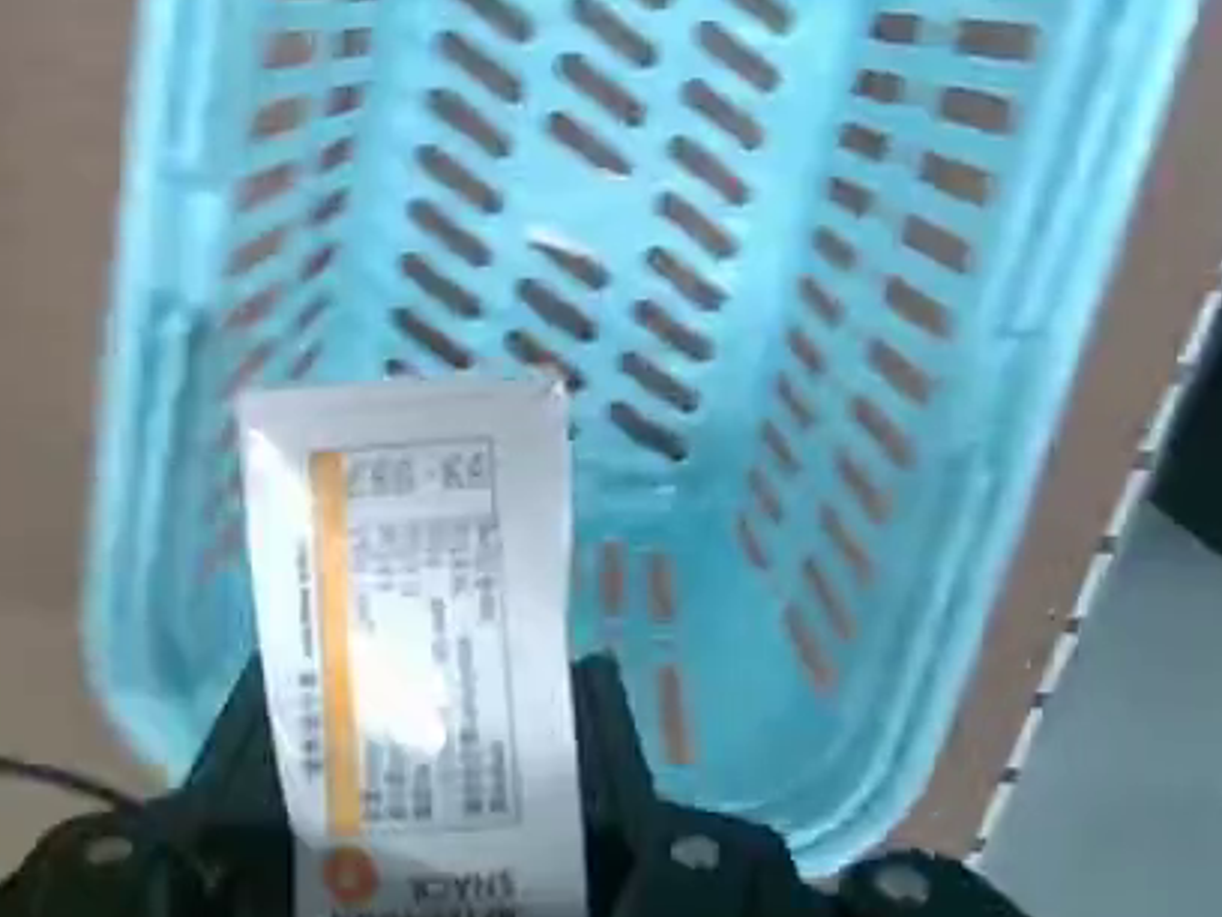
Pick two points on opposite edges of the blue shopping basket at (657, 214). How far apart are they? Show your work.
True size: about 23.4 cm
Edges: (130, 133), (1104, 284)
Size in the image = sqrt((1104 - 130)^2 + (284 - 133)^2) = 986 px
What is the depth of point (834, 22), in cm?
42.9
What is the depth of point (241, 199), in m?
0.306
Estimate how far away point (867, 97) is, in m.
0.400
